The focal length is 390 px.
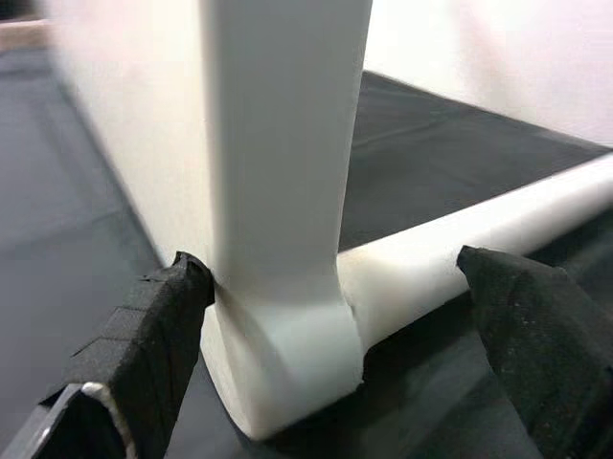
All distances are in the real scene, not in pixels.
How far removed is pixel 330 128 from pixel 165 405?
0.06 m

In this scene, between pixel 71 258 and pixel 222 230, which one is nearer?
pixel 222 230

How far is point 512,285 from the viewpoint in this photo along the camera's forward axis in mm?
82

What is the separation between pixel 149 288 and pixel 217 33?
0.05m

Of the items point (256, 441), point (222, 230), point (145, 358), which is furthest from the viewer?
point (256, 441)

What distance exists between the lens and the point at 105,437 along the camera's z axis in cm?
6.0

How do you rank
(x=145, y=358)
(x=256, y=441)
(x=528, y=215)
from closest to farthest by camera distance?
(x=145, y=358)
(x=256, y=441)
(x=528, y=215)

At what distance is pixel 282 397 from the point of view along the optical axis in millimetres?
106

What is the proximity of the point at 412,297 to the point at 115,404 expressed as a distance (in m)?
0.10

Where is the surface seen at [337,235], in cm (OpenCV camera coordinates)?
(0.7, 0.2, 10.1)

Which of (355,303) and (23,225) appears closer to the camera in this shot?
(355,303)

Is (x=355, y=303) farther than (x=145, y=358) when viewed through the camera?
Yes

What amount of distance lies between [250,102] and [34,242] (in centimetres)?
19.1

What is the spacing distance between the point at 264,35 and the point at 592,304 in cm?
7.6

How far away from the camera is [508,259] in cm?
8.6

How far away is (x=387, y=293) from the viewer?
12.9cm

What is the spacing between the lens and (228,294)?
98 millimetres

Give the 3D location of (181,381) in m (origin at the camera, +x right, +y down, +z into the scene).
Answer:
(-0.027, 0.032, 0.083)

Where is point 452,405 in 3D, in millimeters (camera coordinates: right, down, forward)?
(50, 62, 137)

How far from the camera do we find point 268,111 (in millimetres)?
75

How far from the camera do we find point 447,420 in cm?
13.4

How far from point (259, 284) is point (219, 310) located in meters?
0.02

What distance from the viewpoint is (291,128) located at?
7.9cm
